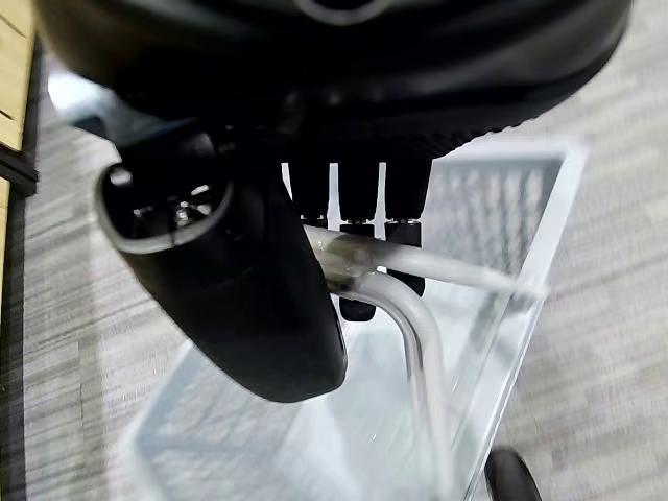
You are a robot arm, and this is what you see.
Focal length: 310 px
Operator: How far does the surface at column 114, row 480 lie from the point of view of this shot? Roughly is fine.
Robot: 69cm
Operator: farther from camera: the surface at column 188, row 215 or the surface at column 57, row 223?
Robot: The surface at column 57, row 223
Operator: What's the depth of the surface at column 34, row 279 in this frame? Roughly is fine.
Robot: 90cm
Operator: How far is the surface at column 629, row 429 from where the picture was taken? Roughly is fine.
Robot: 49cm
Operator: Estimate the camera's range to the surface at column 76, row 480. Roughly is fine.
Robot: 71cm
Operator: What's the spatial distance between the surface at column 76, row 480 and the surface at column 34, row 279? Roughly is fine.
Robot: 55cm
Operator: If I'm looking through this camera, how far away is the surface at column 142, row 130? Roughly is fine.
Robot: 5cm
